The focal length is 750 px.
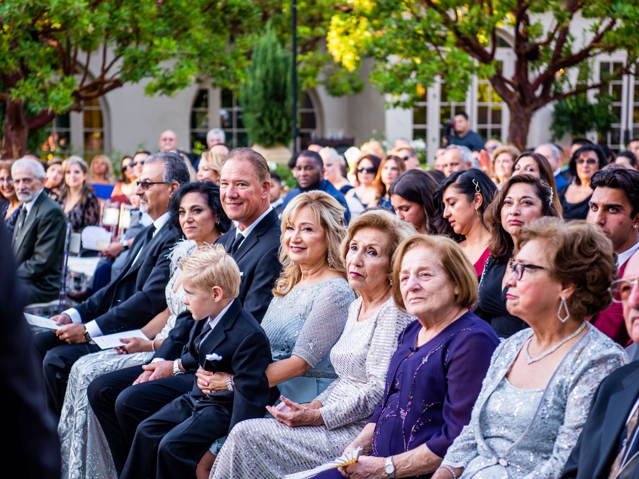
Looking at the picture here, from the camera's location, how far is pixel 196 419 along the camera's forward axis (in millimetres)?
3688

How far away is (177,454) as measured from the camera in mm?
3591

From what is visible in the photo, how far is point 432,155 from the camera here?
20264 mm

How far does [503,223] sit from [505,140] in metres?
16.1

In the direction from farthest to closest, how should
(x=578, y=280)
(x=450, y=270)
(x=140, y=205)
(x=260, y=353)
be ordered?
1. (x=140, y=205)
2. (x=260, y=353)
3. (x=450, y=270)
4. (x=578, y=280)

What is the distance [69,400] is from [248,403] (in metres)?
1.70

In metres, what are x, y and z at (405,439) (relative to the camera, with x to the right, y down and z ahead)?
(0.34, 0.78, 2.96)

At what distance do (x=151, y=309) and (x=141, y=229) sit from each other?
240cm

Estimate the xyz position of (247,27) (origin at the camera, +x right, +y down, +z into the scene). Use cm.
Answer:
(-169, -498, 1763)

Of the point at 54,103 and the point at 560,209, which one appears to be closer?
the point at 560,209

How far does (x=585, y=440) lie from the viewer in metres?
2.32

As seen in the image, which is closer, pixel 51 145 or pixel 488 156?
pixel 488 156

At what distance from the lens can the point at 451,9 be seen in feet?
44.8

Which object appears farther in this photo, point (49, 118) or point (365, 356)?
point (49, 118)

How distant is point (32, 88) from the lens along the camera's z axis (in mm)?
9689

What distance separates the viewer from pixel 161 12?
1104 cm

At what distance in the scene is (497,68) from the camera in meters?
11.7

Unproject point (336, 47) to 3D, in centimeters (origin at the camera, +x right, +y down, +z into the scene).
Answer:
(27, -304, 1192)

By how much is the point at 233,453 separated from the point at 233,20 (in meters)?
14.7

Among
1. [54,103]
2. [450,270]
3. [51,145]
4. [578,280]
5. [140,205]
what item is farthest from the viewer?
[51,145]

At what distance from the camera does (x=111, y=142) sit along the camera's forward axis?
1946cm

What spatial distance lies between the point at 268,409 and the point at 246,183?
155 centimetres

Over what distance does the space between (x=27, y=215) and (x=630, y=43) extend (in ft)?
25.6
